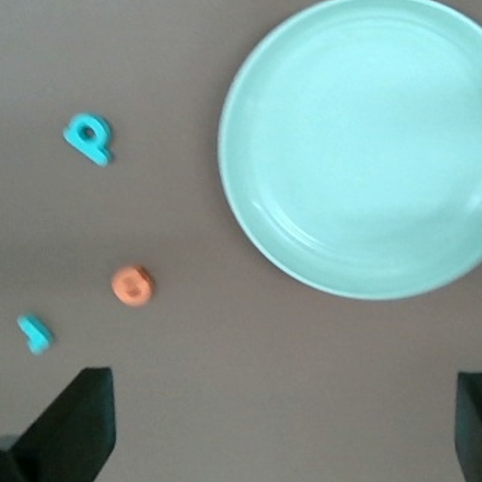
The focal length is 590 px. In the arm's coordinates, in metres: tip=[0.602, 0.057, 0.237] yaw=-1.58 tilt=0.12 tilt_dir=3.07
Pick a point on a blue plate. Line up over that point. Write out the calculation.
Blue plate: pixel (377, 133)
Where the gripper would land: (312, 178)
Gap right in the image ≈ 0.044 m
Gap up in the image ≈ 0.030 m
Image right, in the arm's axes = (cos(yaw), sin(yaw)) = (cos(-1.58), sin(-1.58)) = (-0.009, -1.000)
Image up, in the arm's axes = (-sin(yaw), cos(yaw)) = (1.000, -0.009)
Move = gap right × image right + gap up × image up = 0.044 × (-0.009, -1.000) + 0.030 × (1.000, -0.009) = (0.030, -0.044) m
Goal = tip + move = (0.602, 0.057) + (0.030, -0.044) = (0.632, 0.013) m
Distance to move = √(0.030² + (-0.044)²) = 0.053 m
Already lined up (within 0.02 m)? 0.053 ≥ 0.02, so no
